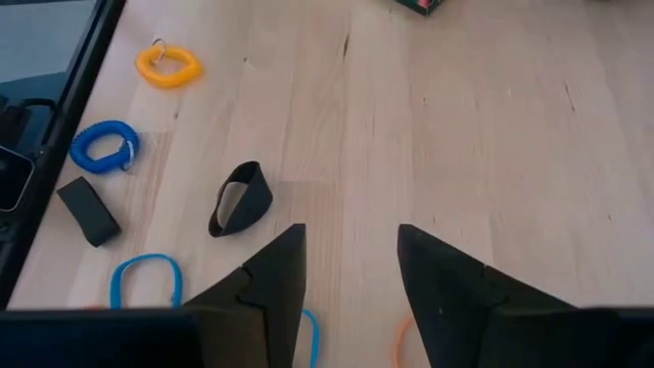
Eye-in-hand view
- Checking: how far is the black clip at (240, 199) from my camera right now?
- About 21.8 centimeters
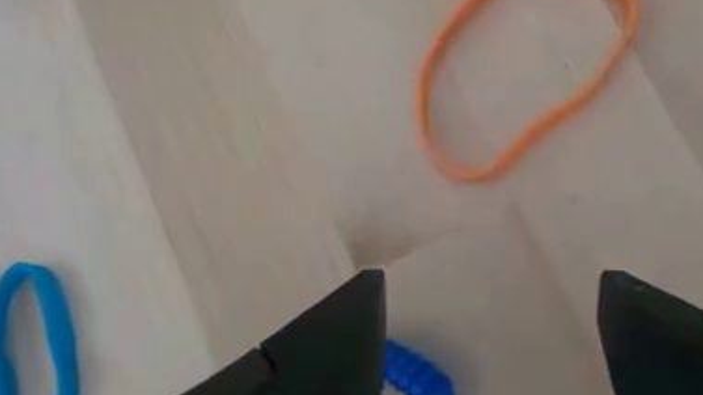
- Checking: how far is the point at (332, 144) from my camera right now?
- About 17.4 centimeters
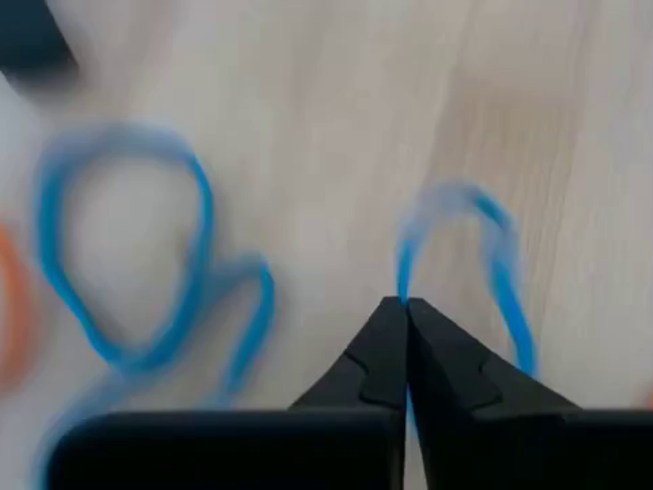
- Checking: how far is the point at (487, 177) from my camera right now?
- About 14.1 centimeters
